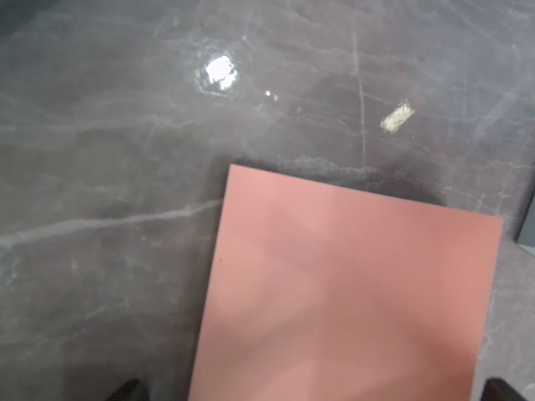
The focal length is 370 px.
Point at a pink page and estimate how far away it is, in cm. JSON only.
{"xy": [348, 293], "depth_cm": 9.9}
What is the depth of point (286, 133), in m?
0.108
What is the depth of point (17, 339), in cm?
8.8
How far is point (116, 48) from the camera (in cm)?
9.2
